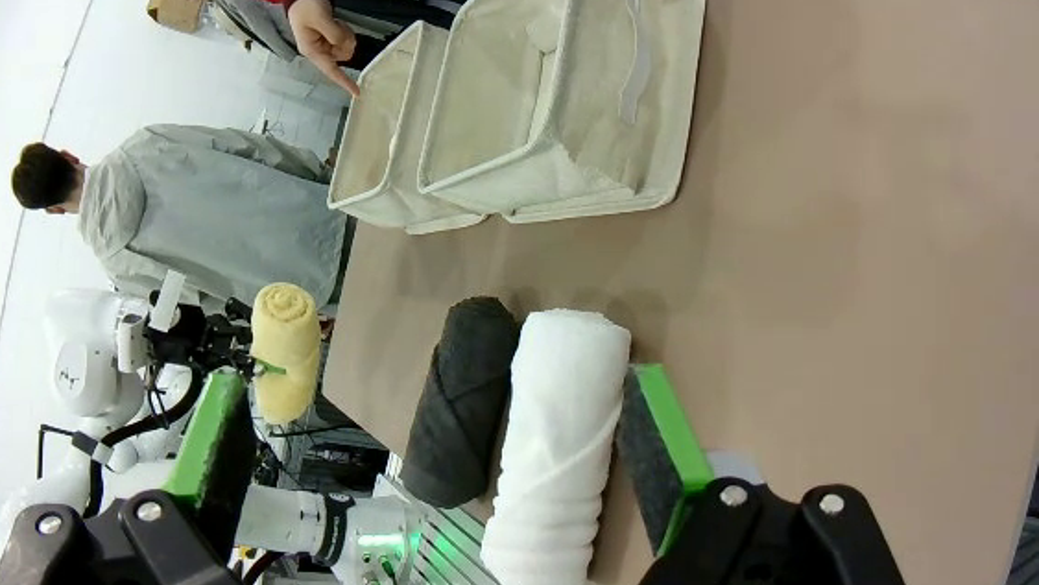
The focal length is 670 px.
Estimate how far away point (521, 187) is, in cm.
55.9
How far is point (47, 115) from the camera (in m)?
4.262
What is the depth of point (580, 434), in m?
0.452
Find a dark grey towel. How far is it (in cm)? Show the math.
Position in the image: (449, 399)
Opposite edges: (437, 506), (491, 297)
Span in pixels = √((491 − 437)² + (506 − 297)²) = 216 px
Actual span ≈ 21.4 cm
Depth = focal length × actual span / span in pixels = 670 × 21.4 / 216 = 66.4 cm
